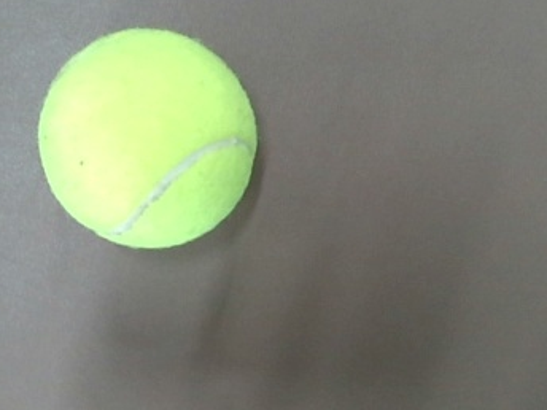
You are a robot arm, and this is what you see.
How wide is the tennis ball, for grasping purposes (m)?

0.064 metres

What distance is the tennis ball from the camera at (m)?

0.162 metres

